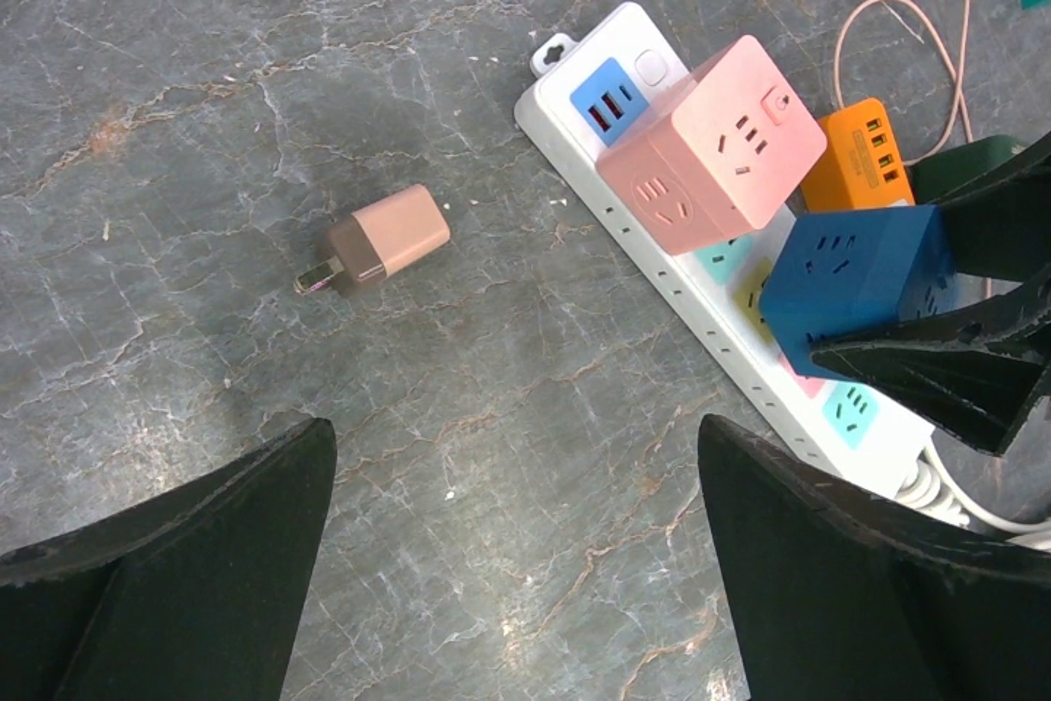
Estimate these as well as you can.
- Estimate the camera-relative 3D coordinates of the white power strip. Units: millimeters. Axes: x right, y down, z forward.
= (180, 43, 345)
